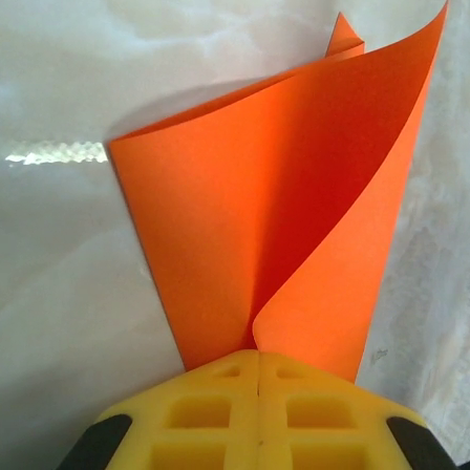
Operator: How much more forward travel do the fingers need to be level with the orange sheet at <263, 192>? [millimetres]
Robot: 8 mm.
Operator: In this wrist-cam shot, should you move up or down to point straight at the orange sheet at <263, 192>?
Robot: Up.
